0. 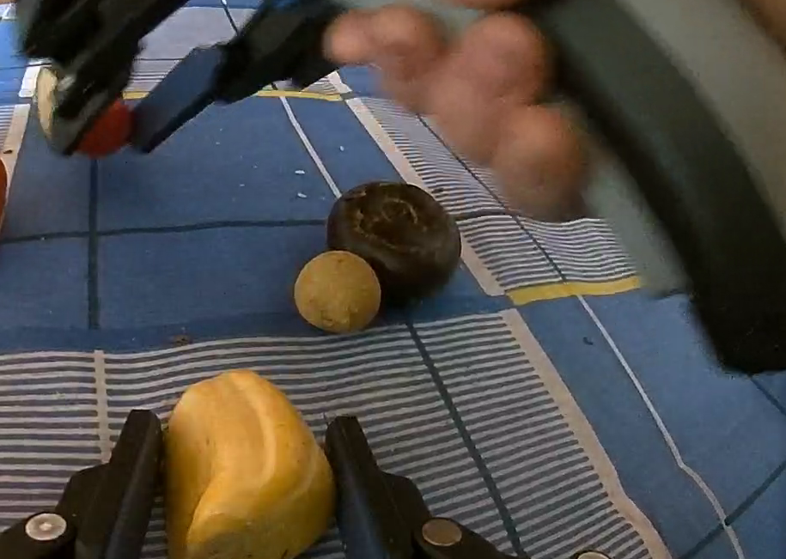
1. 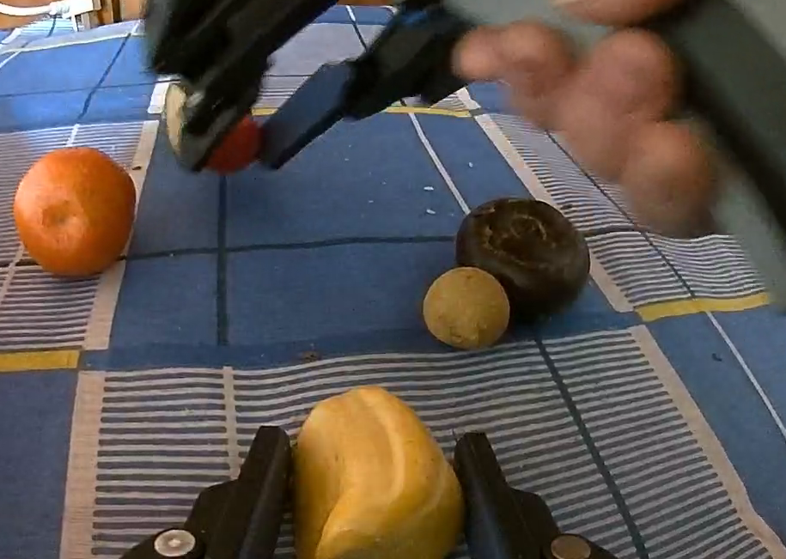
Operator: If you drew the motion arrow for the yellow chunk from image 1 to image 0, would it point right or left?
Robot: left
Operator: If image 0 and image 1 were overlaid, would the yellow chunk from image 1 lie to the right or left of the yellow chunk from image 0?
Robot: right
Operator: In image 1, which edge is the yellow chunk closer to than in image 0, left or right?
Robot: right
